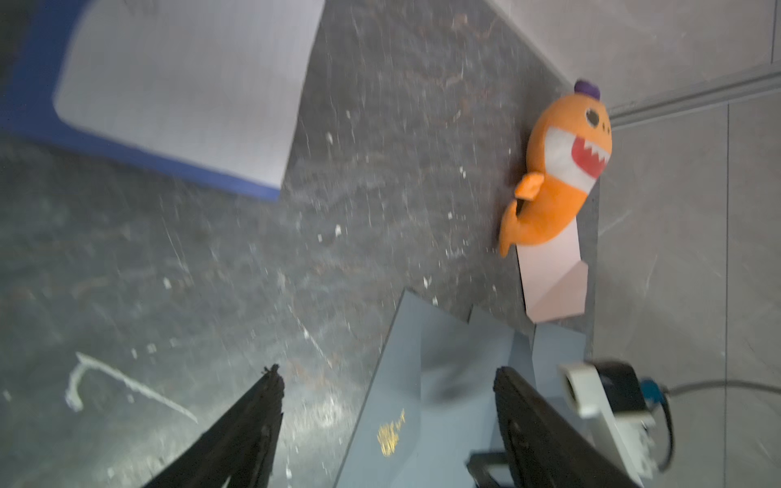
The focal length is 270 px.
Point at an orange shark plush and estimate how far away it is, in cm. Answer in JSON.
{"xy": [570, 143], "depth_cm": 33.5}
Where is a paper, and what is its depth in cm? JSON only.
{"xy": [183, 75], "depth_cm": 16.1}
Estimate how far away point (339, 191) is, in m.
0.223
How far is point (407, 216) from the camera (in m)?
0.267
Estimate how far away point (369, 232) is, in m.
0.241
